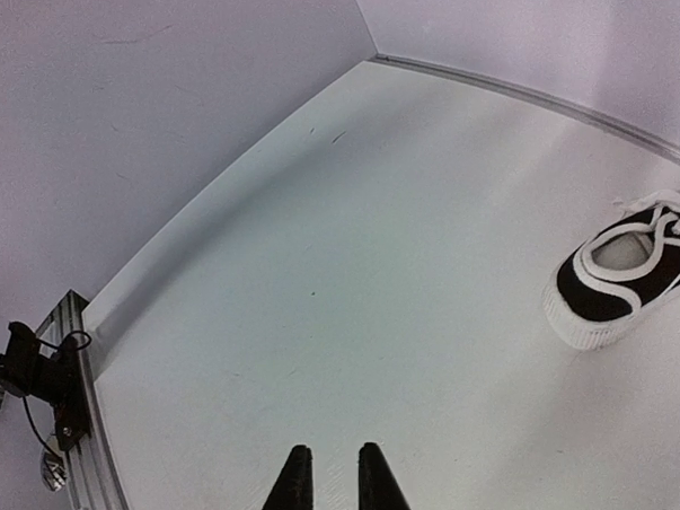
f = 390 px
Q1. So is the shoe at 621,278 further from the camera than 6 in, would you say?
A1. Yes.

Q2. Now determine: pixel 485,371 or pixel 250,205, which is farther from the camera? Tell me briefly.
A2. Measured from the camera, the farther of pixel 485,371 and pixel 250,205 is pixel 250,205.

Q3. depth from camera for pixel 122,36
Give it in inches. Tell me briefly.
A3. The camera sees pixel 122,36 at a depth of 17.6 in.

Q4. Estimate the camera's range to pixel 81,344. Give it in inches. Tell me briefly.
A4. Pixel 81,344 lies at roughly 20.3 in from the camera.

Q5. Report the point-to-point distance between pixel 81,344 and the shoe at 621,278. Give it in inches. Tell me briefly.
A5. The vector from pixel 81,344 to the shoe at 621,278 has a length of 26.9 in.

Q6. What's the distance to pixel 228,459 from the camera position (inches)? Tell me briefly.
A6. The camera sees pixel 228,459 at a depth of 13.0 in.

Q7. How far from the camera would you say pixel 427,432 is (inches)? Tell me briefly.
A7. From where the picture was taken, pixel 427,432 is about 11.0 in away.

